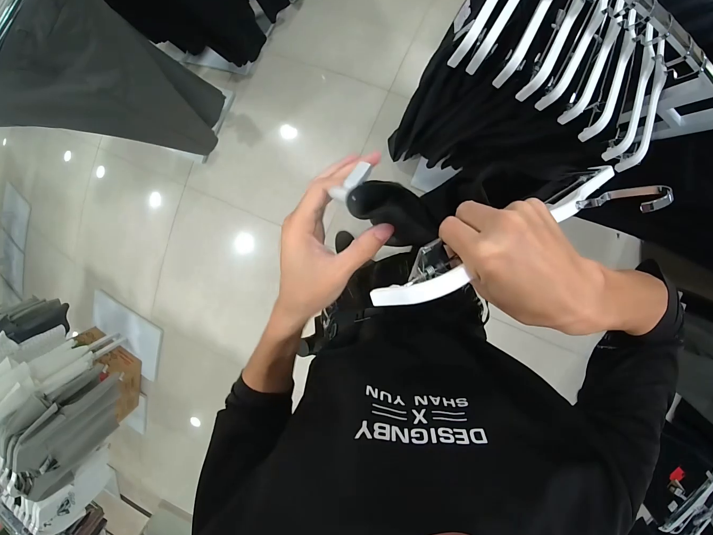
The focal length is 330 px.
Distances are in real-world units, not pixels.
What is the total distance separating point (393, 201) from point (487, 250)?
3.97 inches

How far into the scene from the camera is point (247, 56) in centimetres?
115.7

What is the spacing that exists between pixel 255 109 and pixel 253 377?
57.82 inches

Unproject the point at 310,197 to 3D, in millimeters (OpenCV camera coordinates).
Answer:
(-39, -59, 272)

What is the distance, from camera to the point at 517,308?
19.7cm

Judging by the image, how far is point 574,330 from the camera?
19.1 cm

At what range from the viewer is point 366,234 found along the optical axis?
265 mm

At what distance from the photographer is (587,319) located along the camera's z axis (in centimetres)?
18.7

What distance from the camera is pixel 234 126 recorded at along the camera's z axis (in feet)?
4.769

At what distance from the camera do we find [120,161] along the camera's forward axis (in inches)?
58.52

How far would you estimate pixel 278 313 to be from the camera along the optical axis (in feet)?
0.995

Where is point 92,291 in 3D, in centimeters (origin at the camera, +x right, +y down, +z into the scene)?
(-176.2, 17.0, 164.5)

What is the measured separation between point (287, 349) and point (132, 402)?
209.0 centimetres

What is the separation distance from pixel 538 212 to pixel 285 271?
0.209m

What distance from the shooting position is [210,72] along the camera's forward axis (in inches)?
56.45

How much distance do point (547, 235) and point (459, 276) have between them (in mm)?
67

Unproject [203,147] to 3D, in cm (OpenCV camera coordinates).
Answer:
(-61.6, -47.9, 114.9)
